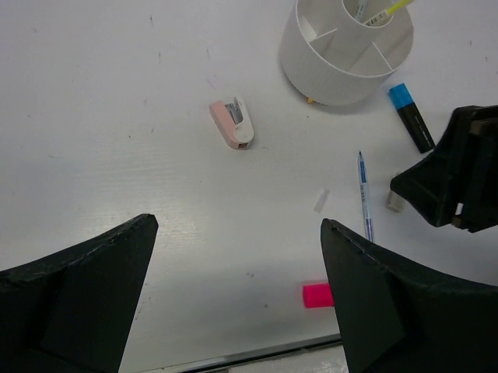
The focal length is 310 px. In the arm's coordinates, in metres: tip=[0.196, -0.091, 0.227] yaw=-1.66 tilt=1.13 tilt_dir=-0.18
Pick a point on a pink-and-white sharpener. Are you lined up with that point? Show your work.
Pink-and-white sharpener: pixel (230, 116)
Going straight down, the gripper lands at: (208, 247)
Offset right in the image ≈ 0.019 m
Offset up in the image ≈ 0.155 m
Image right, in the arm's axes = (cos(yaw), sin(yaw)) = (cos(-1.66), sin(-1.66)) = (-0.089, -0.996)
Image up, in the arm's axes = (-sin(yaw), cos(yaw)) = (0.996, -0.089)
Move = offset right × image right + offset up × image up = 0.019 × (-0.089, -0.996) + 0.155 × (0.996, -0.089) = (0.153, -0.033) m
Target = tip + move = (0.196, -0.091) + (0.153, -0.033) = (0.349, -0.124) m
Distance to move = √(0.153² + (-0.033)²) = 0.157 m
Lined up (within 0.02 m)? 0.157 ≥ 0.02, so no
